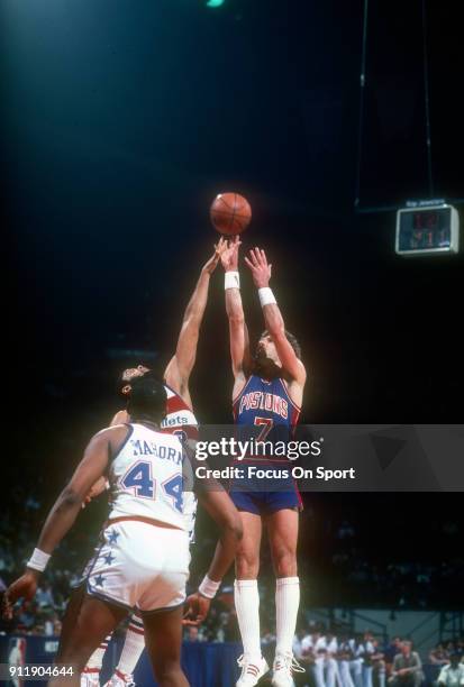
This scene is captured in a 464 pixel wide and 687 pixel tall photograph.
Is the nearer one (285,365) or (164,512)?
(164,512)

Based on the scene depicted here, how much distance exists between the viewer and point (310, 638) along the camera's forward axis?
14.3 meters

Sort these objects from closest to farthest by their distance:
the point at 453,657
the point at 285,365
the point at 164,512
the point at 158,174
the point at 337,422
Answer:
the point at 164,512, the point at 285,365, the point at 453,657, the point at 158,174, the point at 337,422

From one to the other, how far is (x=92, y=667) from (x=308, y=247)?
12.9 meters

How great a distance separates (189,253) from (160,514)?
46.0ft

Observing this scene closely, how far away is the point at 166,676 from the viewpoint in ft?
14.7

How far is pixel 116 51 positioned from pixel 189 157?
302 centimetres

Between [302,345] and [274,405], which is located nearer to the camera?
[274,405]

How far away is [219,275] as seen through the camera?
18344mm

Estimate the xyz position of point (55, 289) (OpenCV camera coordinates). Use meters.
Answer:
(-3.78, -1.17, 19.44)

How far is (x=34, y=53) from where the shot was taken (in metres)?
13.1

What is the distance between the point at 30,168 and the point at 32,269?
385 cm

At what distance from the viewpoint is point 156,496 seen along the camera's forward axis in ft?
15.0

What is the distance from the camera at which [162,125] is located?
1474 centimetres

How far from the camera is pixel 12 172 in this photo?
15.1m

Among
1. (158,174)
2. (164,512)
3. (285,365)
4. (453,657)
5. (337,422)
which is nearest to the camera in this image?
(164,512)

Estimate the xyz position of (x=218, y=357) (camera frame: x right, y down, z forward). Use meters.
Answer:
(-0.29, 0.30, 19.61)

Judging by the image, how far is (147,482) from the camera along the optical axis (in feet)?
14.9

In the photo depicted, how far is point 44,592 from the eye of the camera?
48.3ft

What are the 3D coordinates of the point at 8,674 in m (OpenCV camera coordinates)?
(-1.88, 2.79, 7.64)

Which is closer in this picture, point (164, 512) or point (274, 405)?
point (164, 512)

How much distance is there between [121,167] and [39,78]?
2497 mm

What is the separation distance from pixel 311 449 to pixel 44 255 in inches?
266
